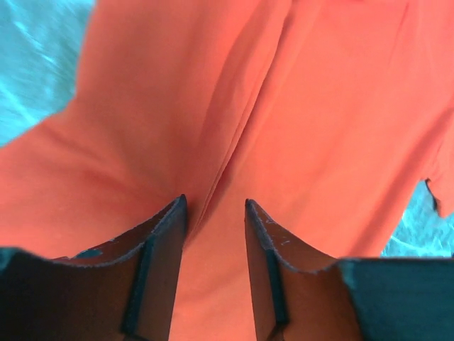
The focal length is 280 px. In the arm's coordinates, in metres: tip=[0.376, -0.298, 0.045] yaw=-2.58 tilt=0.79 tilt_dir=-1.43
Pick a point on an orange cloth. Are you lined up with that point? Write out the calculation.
Orange cloth: at (308, 108)
Where the gripper would land, going straight down: (203, 196)
Gap right in the image ≈ 0.080 m
Gap up in the image ≈ 0.054 m
Image right, in the arm's axes = (cos(yaw), sin(yaw)) = (cos(-2.58), sin(-2.58)) = (-0.846, -0.533)
Image up, in the arm's axes = (-sin(yaw), cos(yaw)) = (0.533, -0.846)
Move = gap right × image right + gap up × image up = 0.080 × (-0.846, -0.533) + 0.054 × (0.533, -0.846) = (-0.039, -0.088) m
New position = tip + move = (0.376, -0.298) + (-0.039, -0.088) = (0.337, -0.386) m
Length of the move = √((-0.039)² + (-0.088)²) = 0.096 m
Lined up (within 0.02 m)? 0.096 ≥ 0.02, so no
